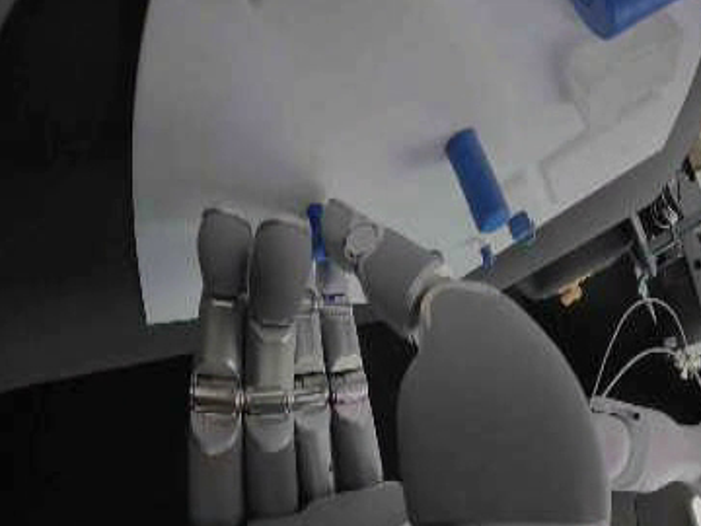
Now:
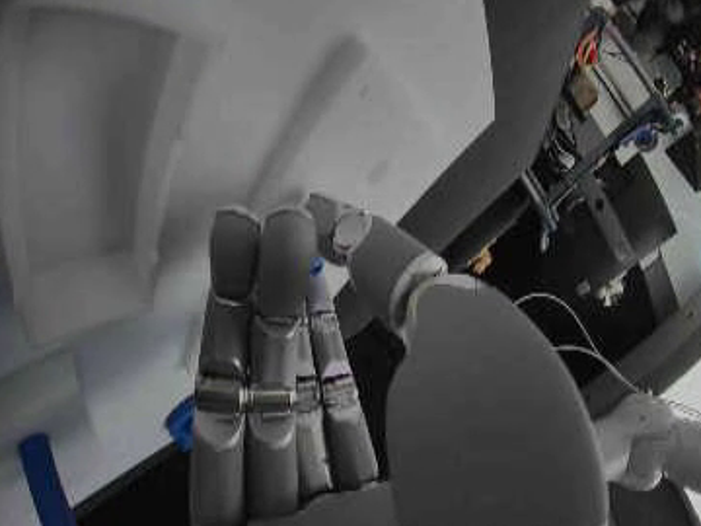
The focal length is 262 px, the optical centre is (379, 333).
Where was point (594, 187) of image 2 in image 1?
[695, 247]
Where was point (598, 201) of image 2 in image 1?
[697, 261]
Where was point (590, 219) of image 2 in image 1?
[688, 276]
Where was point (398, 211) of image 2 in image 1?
[595, 187]
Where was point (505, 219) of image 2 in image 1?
[601, 258]
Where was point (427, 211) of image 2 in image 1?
[596, 201]
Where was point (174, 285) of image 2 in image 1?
[551, 139]
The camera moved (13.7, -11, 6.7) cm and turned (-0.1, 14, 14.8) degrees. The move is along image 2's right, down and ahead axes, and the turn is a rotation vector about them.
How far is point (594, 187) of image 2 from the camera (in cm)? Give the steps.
In image 1: (695, 247)
Lens distortion: too large to triangulate
Depth: about 72.5 cm
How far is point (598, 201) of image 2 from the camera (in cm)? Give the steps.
In image 1: (697, 261)
Lens distortion: too large to triangulate
Depth: about 73.9 cm
